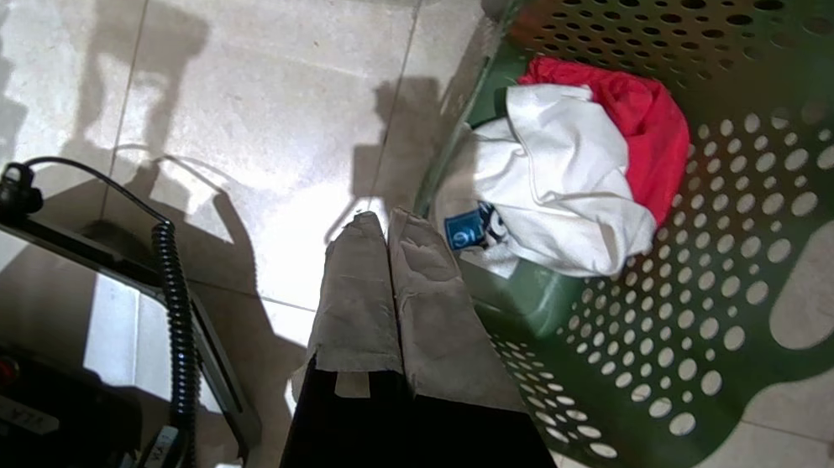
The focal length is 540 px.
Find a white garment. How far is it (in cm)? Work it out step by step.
Location: (542, 160)
Endpoints: (543, 84), (543, 265)
Apparent span = 265 - 84 = 181 px
Physical span ~ 20.5 cm
Depth = focal length * physical span / apparent span = 540 * 20.5 / 181 = 61.2 cm
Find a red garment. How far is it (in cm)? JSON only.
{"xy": [635, 99], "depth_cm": 56.5}
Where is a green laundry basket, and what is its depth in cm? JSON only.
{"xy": [642, 351], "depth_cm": 55.8}
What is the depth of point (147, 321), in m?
0.482
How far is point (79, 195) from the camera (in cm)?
73.1
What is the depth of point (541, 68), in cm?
60.8
